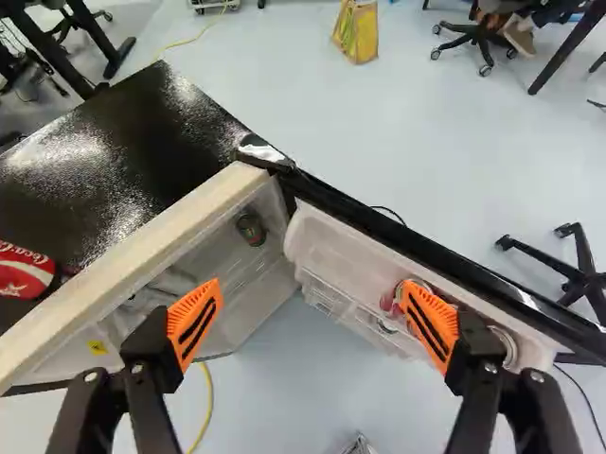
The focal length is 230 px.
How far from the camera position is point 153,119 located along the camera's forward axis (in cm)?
39.1

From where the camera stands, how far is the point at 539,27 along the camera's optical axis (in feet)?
4.98

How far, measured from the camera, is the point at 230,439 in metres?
0.82

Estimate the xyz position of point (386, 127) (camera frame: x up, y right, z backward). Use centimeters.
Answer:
(70.3, 48.5, -146.5)

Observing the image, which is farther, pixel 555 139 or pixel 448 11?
pixel 448 11

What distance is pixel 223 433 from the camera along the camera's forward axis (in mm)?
829

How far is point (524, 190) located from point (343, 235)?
1.45 m

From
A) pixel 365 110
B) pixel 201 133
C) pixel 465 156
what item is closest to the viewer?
pixel 201 133

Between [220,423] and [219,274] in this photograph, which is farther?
[220,423]

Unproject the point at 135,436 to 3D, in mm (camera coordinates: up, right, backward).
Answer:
(-73, -63, -78)

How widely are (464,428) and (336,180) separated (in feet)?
4.27

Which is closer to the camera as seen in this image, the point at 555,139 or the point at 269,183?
the point at 269,183

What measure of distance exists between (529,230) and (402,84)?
4.140 ft

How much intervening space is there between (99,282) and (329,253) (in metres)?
0.34

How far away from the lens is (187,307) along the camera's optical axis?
0.14 metres

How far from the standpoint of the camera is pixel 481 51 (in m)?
1.65

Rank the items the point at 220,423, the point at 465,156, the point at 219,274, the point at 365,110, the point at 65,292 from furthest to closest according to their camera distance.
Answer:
the point at 365,110, the point at 465,156, the point at 220,423, the point at 219,274, the point at 65,292

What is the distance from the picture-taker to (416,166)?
1.33m

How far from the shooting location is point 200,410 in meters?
0.86

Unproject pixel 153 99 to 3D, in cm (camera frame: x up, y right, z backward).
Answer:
(25.0, -29.1, -41.2)

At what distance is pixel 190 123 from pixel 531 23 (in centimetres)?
248.4

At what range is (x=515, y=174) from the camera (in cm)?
128.1

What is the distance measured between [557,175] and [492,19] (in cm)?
137.0
